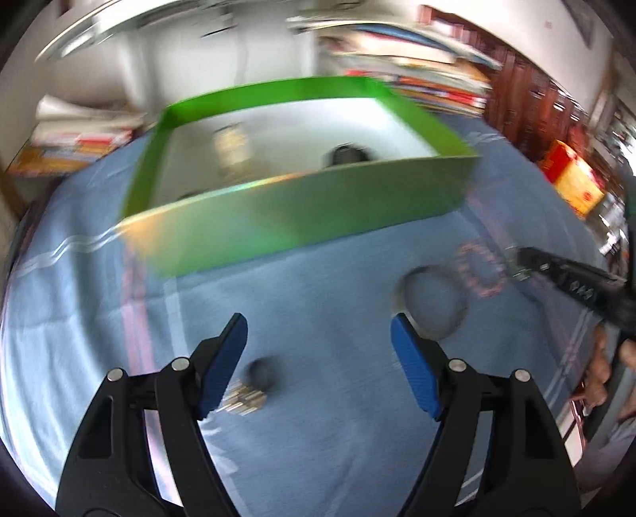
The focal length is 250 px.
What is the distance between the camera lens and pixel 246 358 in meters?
0.146

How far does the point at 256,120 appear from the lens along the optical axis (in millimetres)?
279

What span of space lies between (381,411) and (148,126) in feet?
1.795

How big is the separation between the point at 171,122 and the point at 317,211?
228mm

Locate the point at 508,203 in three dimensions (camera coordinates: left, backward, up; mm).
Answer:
(-250, -243, 63)

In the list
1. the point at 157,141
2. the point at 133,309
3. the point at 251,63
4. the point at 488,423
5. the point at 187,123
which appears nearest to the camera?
the point at 488,423

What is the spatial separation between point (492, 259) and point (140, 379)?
272mm

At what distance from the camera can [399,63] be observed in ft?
0.886

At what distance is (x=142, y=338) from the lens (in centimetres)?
14.4

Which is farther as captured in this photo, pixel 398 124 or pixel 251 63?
pixel 251 63

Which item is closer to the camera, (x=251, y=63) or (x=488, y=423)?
(x=488, y=423)

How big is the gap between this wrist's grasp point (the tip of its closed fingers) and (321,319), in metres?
0.035

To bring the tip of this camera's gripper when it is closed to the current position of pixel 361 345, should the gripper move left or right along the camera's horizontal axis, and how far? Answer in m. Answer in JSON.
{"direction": "right", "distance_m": 0.030}

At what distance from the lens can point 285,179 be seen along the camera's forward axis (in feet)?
0.432

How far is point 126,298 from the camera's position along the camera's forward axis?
16.1 centimetres

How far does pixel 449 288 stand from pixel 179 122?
1.134 feet

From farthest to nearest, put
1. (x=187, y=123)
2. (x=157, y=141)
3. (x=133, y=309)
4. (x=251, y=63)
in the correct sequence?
(x=251, y=63) → (x=187, y=123) → (x=157, y=141) → (x=133, y=309)

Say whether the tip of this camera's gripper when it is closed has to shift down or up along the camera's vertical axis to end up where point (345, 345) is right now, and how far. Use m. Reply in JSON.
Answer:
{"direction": "down", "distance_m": 0.027}

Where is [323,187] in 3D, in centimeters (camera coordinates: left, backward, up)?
(-0.4, -14.6, 4.0)

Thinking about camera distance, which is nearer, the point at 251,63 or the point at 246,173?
the point at 246,173

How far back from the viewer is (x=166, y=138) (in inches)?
8.30

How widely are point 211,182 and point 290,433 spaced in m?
0.238

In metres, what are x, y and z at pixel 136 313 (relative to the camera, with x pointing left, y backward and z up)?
(0.148, -0.155, -0.050)

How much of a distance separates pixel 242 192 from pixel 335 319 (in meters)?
0.102

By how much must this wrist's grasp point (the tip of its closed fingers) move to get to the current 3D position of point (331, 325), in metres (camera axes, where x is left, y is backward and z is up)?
(-0.010, -0.031, -0.015)

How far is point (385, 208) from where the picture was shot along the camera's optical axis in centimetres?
18.5

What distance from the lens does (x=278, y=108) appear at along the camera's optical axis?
0.900 ft
